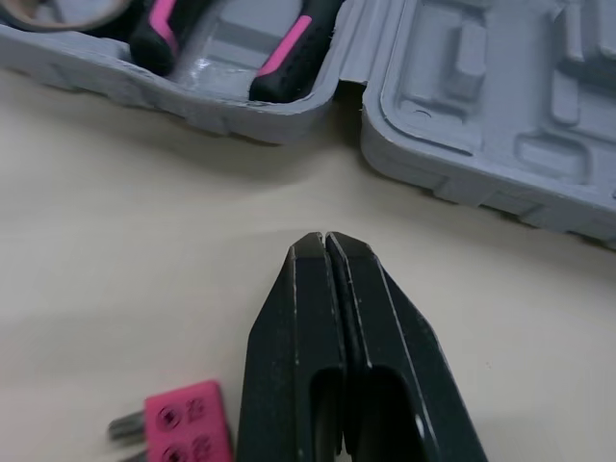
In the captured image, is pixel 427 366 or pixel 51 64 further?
pixel 51 64

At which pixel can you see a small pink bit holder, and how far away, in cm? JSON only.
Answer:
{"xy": [188, 423], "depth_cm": 8.1}

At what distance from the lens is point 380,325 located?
60 millimetres

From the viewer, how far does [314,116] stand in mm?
105

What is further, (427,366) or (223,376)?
(223,376)

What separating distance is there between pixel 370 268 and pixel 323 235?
3.4 centimetres

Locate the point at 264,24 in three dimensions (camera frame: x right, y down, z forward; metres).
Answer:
(-0.014, -0.066, 0.119)

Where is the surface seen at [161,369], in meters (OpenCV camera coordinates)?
(-0.035, 0.032, 0.088)

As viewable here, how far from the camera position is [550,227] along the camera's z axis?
0.363 ft

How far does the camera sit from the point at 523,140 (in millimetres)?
107

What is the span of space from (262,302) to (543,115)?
9.9 centimetres

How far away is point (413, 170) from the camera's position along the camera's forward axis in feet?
0.349

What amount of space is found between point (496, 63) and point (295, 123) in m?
0.071

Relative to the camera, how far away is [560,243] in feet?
0.367

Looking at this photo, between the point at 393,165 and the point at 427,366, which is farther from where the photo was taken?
the point at 393,165

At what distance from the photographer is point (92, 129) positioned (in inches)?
4.30

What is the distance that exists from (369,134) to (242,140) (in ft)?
0.124

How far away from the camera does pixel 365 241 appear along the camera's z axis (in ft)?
0.347
